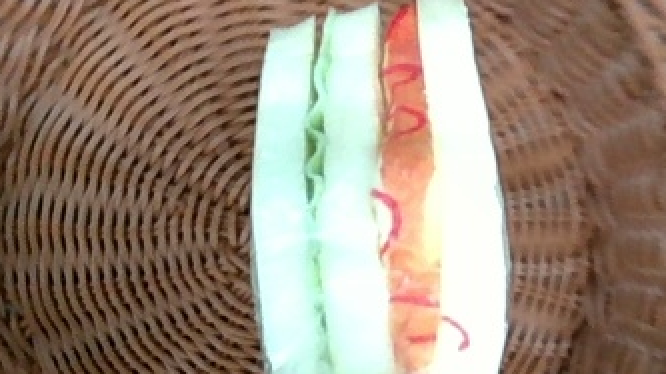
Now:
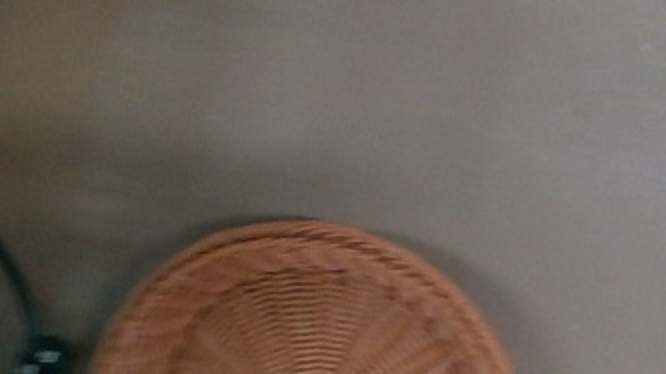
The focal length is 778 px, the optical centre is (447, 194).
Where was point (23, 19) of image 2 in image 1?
out of view
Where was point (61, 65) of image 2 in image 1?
out of view
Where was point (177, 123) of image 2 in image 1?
out of view
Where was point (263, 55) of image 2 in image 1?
out of view
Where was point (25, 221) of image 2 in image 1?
out of view
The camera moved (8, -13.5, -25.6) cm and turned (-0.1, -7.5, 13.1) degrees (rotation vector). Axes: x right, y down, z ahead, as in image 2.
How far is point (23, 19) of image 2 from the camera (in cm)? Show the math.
Match in image 1: out of view, so can't triangulate
Estimated depth ≈ 54.7 cm
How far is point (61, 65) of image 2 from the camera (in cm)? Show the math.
Match in image 1: out of view, so can't triangulate
Estimated depth ≈ 54.8 cm
